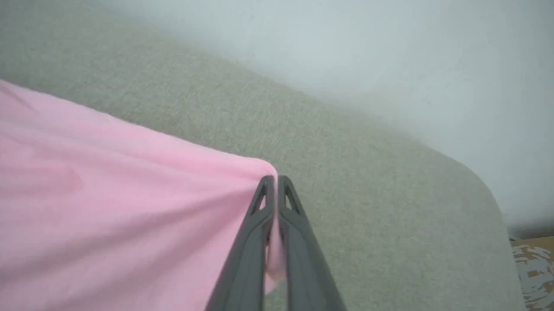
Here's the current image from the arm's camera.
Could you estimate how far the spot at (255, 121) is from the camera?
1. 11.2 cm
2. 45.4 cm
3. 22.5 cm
3.
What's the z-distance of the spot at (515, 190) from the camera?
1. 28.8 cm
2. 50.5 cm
2.
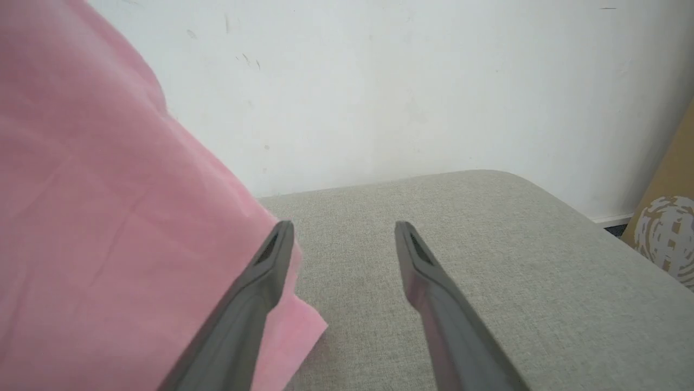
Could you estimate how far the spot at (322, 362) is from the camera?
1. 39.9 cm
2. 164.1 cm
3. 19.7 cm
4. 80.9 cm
3.
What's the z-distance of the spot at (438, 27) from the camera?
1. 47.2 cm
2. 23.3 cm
1.
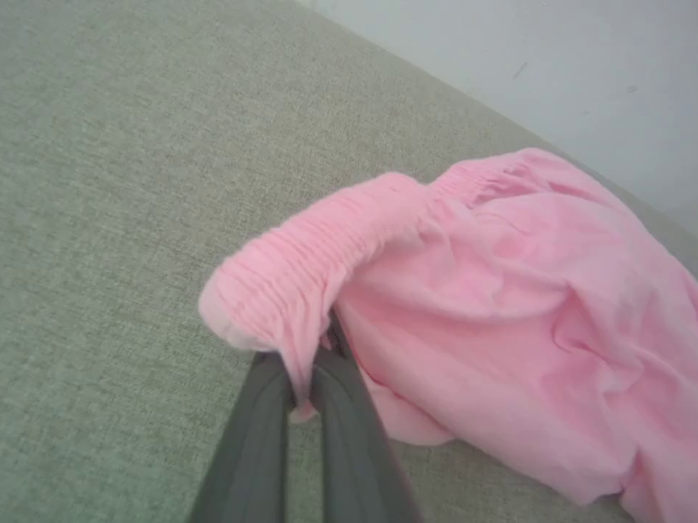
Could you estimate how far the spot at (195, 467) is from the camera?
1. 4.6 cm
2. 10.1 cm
2.
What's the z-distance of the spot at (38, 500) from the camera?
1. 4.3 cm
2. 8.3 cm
2.
